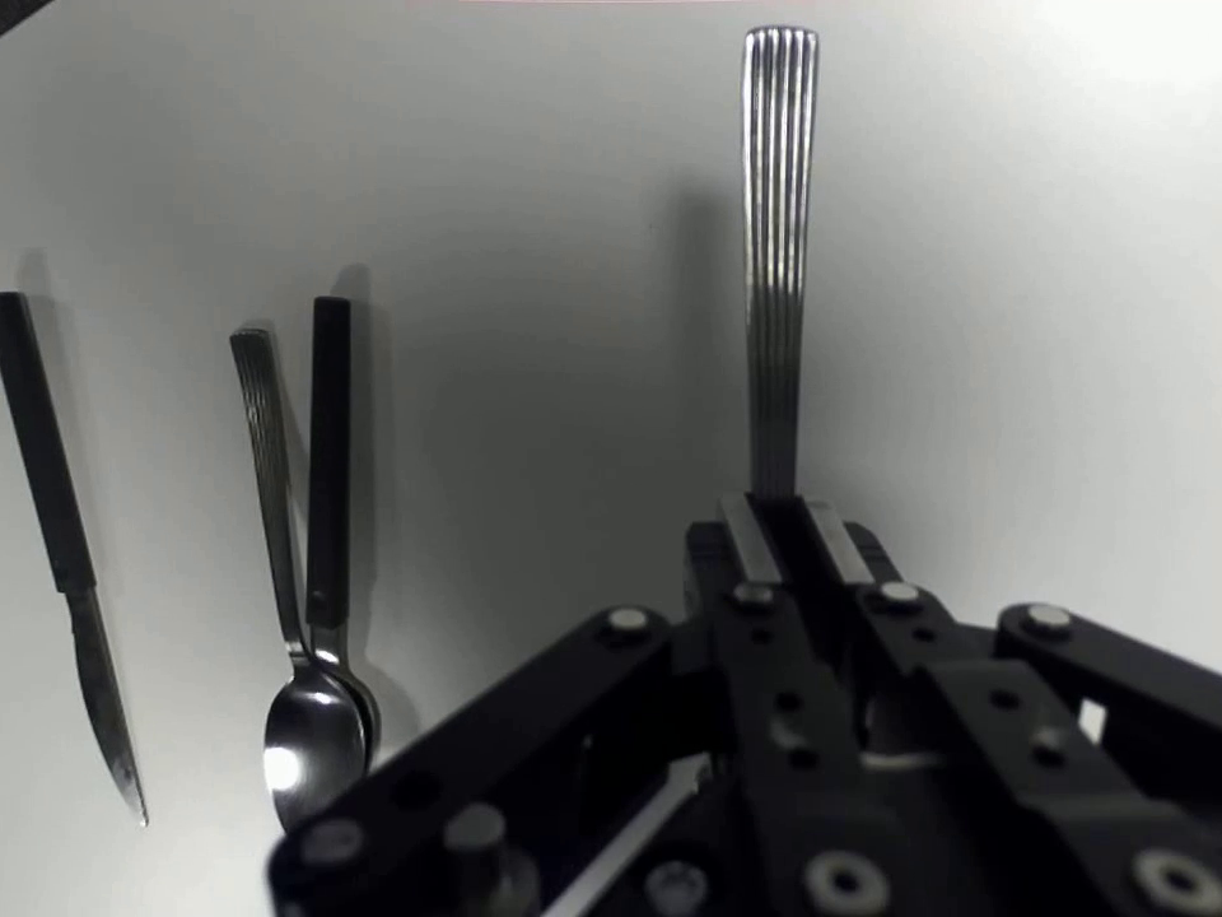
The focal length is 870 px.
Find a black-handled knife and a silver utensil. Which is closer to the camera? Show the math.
Black-handled knife: at (42, 446), depth ≈ 31.4 cm
Silver utensil: at (777, 254), depth ≈ 16.3 cm
Compare the depths: 16.3 < 31.4
Answer: silver utensil
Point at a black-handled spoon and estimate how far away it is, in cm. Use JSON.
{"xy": [329, 460], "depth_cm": 28.5}
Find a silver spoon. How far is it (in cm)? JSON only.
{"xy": [315, 746], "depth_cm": 30.5}
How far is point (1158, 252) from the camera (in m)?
0.218
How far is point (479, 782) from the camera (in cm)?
9.0
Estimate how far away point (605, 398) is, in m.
0.263
